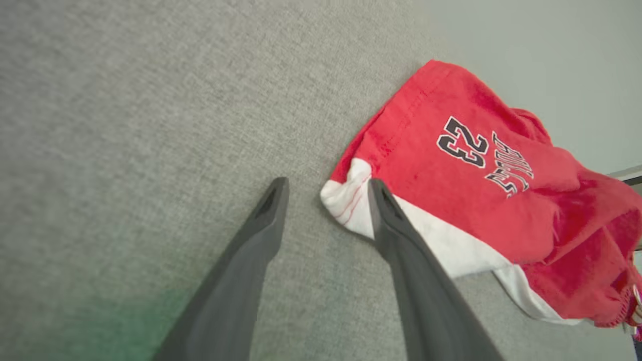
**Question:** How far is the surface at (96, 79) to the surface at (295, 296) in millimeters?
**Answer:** 102 millimeters

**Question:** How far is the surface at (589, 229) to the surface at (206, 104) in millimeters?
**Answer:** 252 millimeters

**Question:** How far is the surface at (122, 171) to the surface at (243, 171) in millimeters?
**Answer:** 38 millimeters

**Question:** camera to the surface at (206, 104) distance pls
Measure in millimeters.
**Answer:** 93 millimeters

